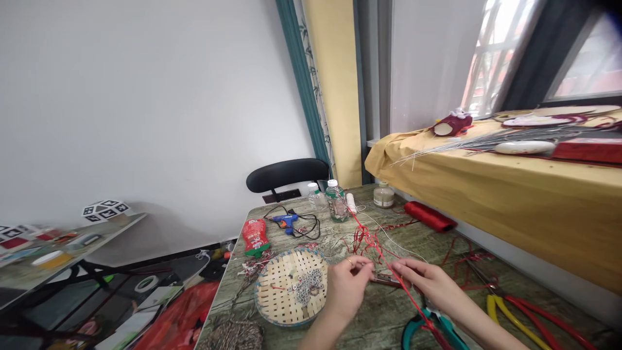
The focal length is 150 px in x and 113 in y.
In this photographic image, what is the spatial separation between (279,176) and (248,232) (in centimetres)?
39.7

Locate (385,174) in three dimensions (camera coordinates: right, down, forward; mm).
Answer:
(289, -7, 594)

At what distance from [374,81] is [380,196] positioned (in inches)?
21.83

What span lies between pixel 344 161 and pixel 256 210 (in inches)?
20.81

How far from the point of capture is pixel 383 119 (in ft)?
1.855

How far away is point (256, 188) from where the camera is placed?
0.852m

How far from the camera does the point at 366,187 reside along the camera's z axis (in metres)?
0.801

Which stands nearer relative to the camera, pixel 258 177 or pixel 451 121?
pixel 451 121

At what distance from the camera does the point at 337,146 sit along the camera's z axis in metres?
0.652

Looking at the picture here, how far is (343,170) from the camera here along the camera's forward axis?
2.426 ft

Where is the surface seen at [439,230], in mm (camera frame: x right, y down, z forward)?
(373, 212, 445)

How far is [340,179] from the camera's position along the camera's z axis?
775mm

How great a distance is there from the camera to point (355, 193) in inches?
29.78

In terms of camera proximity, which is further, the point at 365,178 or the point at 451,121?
the point at 365,178

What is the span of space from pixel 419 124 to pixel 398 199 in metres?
0.395

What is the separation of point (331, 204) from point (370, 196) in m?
0.274

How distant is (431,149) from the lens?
405 millimetres

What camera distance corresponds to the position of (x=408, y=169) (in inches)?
18.35

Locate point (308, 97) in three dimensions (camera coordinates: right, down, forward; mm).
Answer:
(-10, -451, 669)

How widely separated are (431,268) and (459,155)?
12.10 inches
